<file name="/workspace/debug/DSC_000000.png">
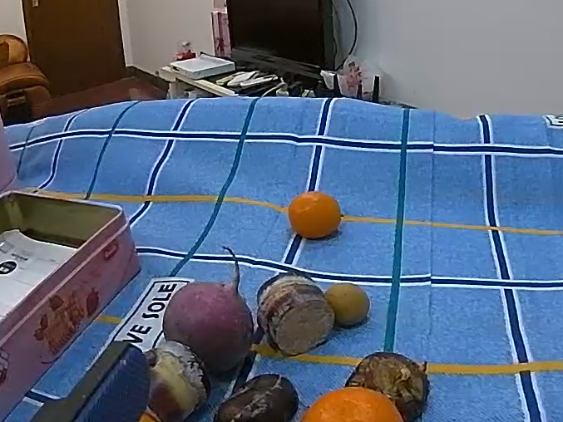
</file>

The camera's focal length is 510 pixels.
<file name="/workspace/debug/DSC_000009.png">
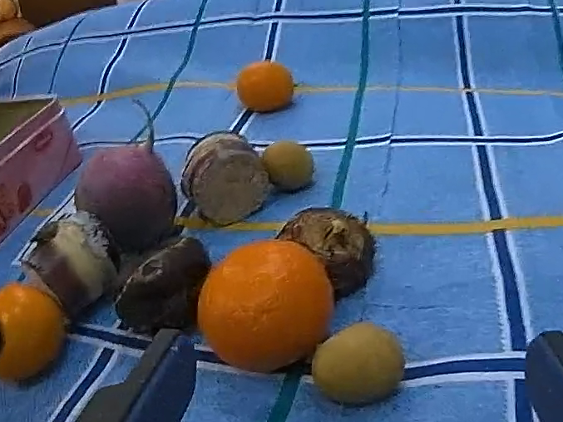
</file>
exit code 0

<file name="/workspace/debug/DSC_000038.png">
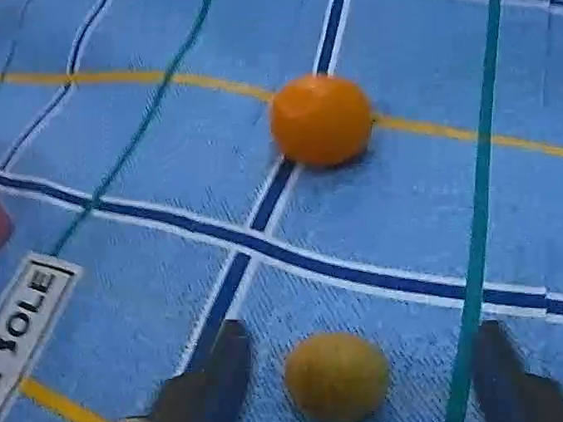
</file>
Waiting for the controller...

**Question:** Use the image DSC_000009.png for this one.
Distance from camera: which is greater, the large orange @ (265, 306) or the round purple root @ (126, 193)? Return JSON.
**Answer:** {"answer": "round purple root"}

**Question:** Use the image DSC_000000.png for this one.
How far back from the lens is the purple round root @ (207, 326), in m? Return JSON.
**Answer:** {"answer_m": 0.247}

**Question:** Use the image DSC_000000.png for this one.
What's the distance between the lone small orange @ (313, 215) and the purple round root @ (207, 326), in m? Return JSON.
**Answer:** {"answer_m": 0.156}

